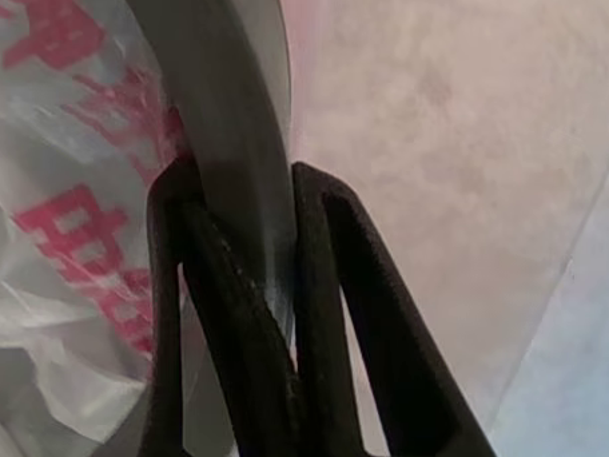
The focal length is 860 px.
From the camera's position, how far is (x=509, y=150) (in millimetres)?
489

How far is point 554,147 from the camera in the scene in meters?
0.493

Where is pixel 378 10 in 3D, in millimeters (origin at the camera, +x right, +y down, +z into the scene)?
(33, -103, 413)

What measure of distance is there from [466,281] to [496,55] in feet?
0.547

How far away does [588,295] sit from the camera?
1.934 feet

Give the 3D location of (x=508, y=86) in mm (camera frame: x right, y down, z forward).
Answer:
(103, -73, 458)

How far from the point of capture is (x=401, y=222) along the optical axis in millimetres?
513

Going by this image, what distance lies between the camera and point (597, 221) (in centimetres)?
53.9

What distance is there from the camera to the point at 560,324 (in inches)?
23.83

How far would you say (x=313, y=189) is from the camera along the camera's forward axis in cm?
12.2

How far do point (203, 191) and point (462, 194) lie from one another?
40.3 centimetres

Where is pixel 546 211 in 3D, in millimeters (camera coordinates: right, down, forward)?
(140, -10, 526)

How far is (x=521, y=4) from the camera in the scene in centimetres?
42.6

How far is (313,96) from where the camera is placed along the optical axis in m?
0.440
